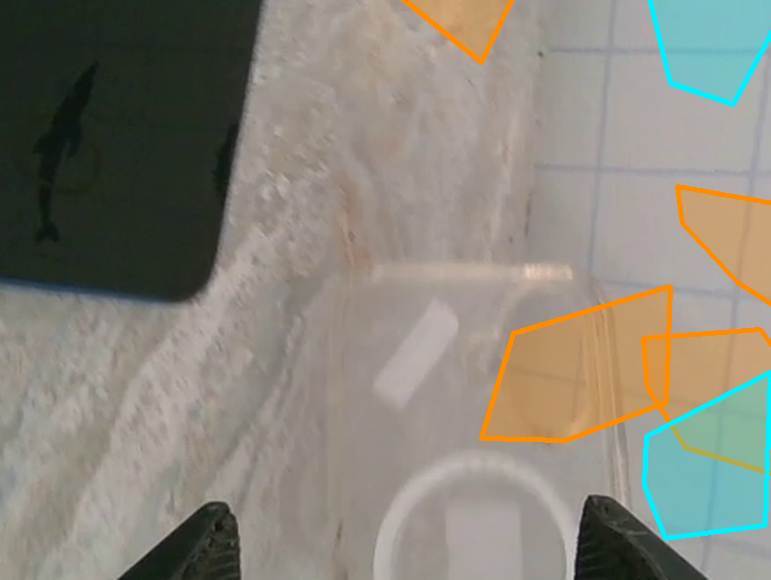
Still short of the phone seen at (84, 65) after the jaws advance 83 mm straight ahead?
nope
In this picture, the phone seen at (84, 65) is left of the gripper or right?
left
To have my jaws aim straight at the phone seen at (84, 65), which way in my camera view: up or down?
up
